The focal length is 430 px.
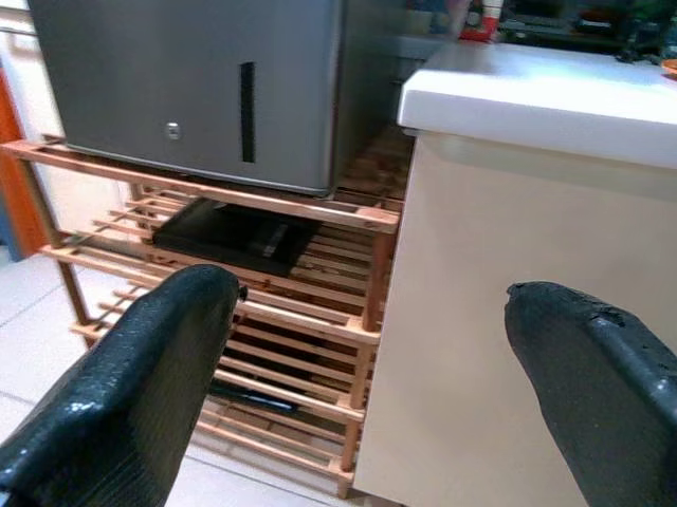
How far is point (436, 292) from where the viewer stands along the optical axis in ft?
1.543

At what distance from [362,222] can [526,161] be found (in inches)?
7.59

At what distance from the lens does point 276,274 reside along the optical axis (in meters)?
0.686

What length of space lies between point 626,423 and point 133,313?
7.8cm

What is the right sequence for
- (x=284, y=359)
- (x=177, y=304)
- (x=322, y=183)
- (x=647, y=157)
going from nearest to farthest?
(x=177, y=304) → (x=647, y=157) → (x=322, y=183) → (x=284, y=359)

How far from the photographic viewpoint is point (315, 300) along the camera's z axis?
676 millimetres

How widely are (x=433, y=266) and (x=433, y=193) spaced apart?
0.083 metres

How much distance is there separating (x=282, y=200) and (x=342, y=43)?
0.184m

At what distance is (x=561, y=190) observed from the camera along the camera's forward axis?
382 millimetres

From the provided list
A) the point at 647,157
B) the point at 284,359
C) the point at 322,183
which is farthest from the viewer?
the point at 284,359

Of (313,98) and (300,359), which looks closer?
(313,98)

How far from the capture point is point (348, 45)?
0.444 meters

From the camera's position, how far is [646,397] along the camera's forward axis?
0.198ft

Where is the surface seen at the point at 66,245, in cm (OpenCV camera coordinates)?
(-48.3, -0.9, 76.2)

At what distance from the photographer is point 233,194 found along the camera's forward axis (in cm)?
53.2

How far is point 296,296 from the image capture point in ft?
2.293

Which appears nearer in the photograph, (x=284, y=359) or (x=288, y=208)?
(x=288, y=208)

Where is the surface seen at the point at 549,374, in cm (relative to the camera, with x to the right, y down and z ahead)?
(4.2, 2.5, 8.6)

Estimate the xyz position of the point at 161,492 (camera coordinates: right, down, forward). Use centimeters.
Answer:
(-2.9, 3.9, 6.9)

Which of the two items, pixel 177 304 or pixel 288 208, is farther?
pixel 288 208

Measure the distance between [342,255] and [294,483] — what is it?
473 millimetres

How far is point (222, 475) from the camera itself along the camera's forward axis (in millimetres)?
845

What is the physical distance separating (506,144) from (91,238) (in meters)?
0.729
